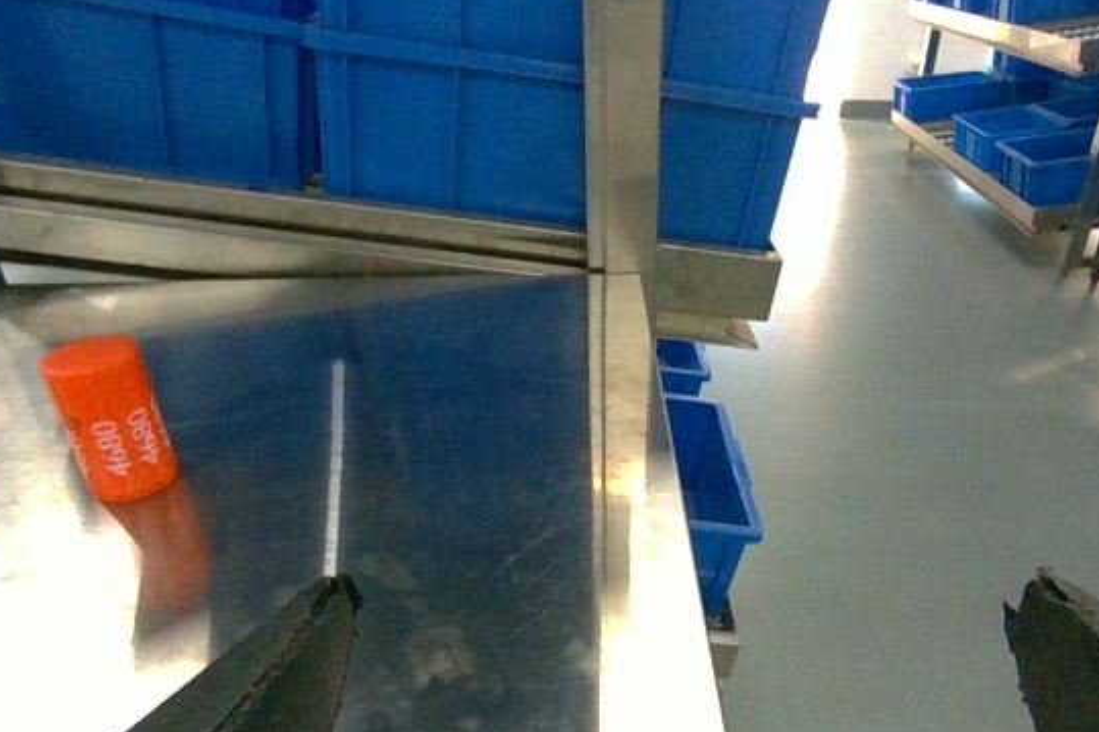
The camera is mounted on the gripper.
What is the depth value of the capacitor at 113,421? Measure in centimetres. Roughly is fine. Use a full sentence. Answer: In camera coordinates, the capacitor at 113,421 has a depth of 44 cm.
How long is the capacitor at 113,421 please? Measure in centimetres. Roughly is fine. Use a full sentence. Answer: In the real world, the longest dimension of the capacitor at 113,421 is about 9 cm.
